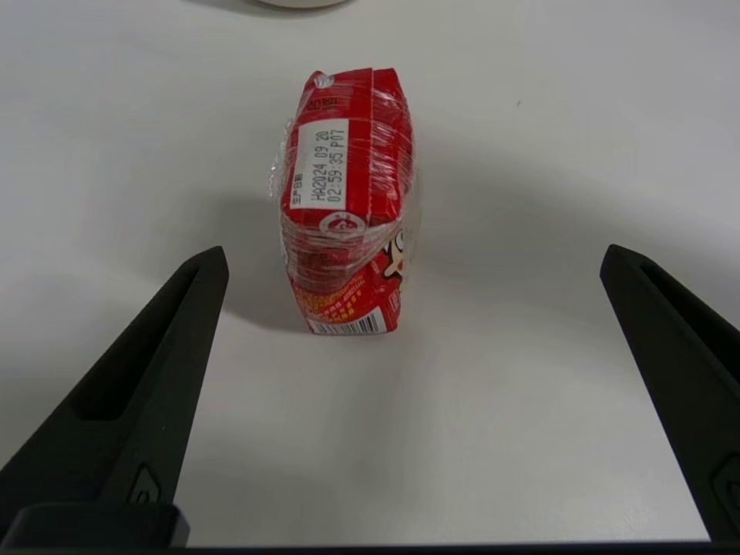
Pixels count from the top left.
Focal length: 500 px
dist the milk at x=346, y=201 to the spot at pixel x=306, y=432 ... 9.3 cm
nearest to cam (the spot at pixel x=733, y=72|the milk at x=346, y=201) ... the milk at x=346, y=201
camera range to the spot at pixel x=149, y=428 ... 7.7 cm
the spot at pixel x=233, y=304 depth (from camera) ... 19.5 cm
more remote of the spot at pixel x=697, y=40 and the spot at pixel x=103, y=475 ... the spot at pixel x=697, y=40
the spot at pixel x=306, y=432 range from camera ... 17.6 cm
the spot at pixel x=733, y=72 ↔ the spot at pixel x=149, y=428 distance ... 32.1 cm
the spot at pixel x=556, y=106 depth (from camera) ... 24.4 cm
